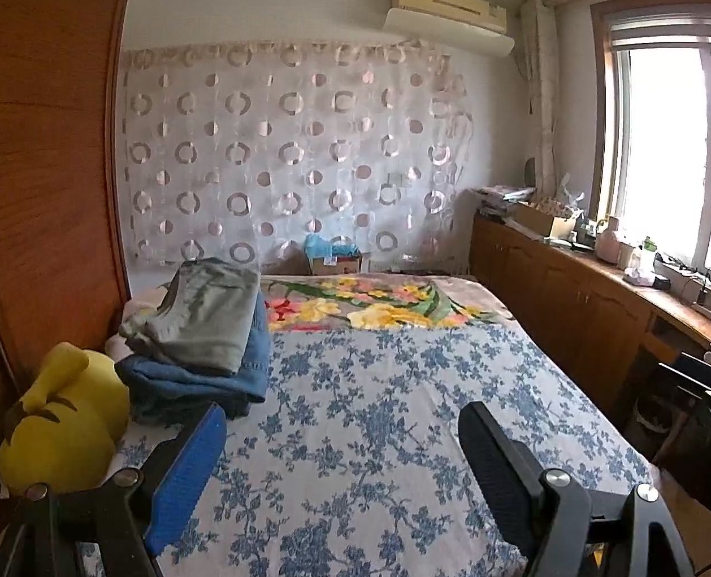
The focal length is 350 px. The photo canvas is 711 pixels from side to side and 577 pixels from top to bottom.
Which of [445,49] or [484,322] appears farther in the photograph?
[445,49]

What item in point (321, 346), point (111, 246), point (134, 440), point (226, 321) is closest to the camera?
point (134, 440)

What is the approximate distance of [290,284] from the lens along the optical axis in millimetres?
1383

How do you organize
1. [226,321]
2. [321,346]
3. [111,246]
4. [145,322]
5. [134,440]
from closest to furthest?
1. [134,440]
2. [145,322]
3. [226,321]
4. [321,346]
5. [111,246]

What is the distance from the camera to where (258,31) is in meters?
1.619

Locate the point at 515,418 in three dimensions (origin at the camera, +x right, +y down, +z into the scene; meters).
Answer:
(0.209, 0.163, 0.394)

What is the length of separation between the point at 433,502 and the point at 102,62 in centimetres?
131.1

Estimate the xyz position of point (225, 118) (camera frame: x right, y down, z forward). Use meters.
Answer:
(-0.731, -0.997, 1.745)

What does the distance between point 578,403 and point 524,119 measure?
2273mm

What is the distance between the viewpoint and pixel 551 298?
160.6cm

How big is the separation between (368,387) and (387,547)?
0.760 feet

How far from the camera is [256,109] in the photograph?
1767mm

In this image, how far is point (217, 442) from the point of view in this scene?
9.7cm

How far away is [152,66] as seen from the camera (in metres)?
1.532

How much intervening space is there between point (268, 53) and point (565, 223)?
1930 millimetres

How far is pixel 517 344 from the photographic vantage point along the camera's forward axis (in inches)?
22.57

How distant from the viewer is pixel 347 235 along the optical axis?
214.8 centimetres

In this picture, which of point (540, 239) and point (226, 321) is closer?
point (226, 321)

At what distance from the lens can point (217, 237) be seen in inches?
77.87

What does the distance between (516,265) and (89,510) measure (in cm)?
208.3

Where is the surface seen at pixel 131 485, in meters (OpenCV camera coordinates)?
(-0.053, 0.046, 0.060)

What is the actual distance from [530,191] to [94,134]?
225.1 centimetres

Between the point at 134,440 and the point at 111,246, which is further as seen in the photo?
the point at 111,246
